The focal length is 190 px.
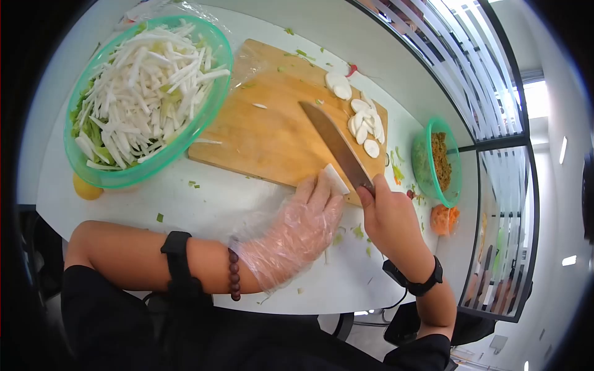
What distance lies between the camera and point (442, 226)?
1.345ft

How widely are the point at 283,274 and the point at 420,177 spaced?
376 mm

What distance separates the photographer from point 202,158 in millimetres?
199

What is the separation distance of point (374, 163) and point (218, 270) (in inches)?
11.47

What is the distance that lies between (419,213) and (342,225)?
250 millimetres

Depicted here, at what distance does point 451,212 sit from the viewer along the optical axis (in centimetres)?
40.0

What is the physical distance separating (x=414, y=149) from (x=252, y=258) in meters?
0.413

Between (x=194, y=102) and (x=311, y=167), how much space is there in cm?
17.5

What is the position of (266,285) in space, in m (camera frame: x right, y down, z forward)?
(-0.041, 0.089, 0.172)

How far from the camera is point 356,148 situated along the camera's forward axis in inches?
11.89

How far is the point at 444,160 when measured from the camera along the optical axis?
432mm

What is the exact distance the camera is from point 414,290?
235mm

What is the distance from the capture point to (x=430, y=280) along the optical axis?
8.76 inches

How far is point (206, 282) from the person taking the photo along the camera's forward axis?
5.83 inches

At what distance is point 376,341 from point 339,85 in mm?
2065

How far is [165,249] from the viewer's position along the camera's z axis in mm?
131

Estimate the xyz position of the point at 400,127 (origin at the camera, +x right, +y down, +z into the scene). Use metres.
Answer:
(0.228, -0.168, 0.405)

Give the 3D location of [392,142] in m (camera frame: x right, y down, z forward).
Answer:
(0.187, -0.119, 0.381)
